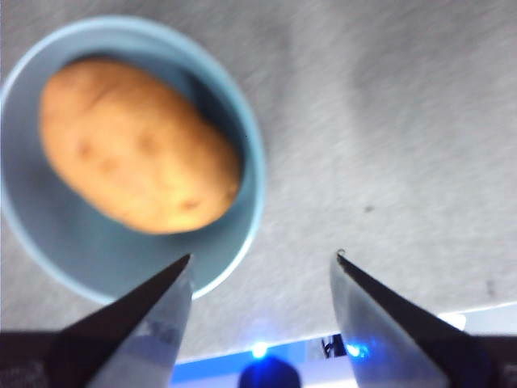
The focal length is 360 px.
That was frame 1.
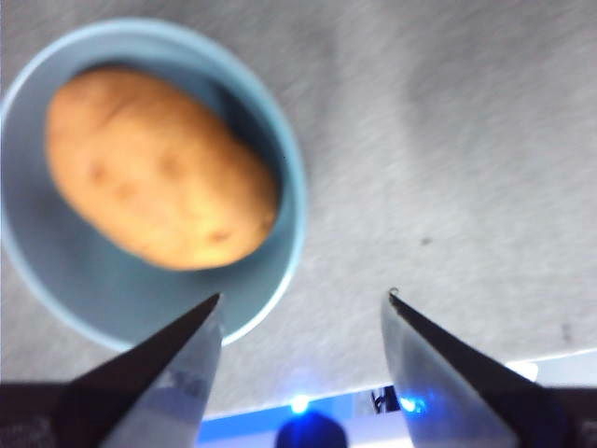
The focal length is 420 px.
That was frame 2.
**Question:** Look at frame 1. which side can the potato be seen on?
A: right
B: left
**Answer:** B

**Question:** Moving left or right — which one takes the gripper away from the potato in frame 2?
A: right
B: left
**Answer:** A

